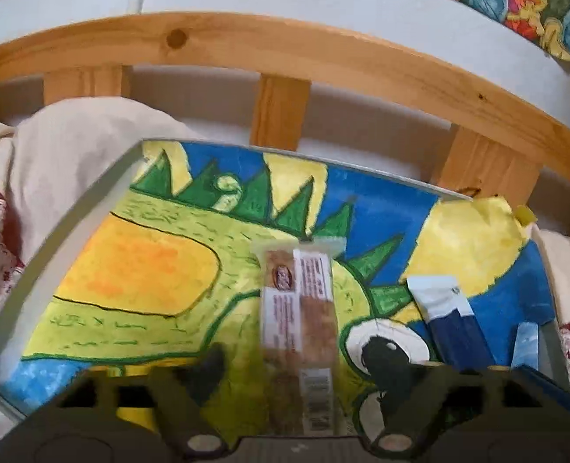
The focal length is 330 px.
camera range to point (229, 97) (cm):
29
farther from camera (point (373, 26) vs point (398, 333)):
point (373, 26)
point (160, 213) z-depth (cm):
25
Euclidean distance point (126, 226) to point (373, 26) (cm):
30
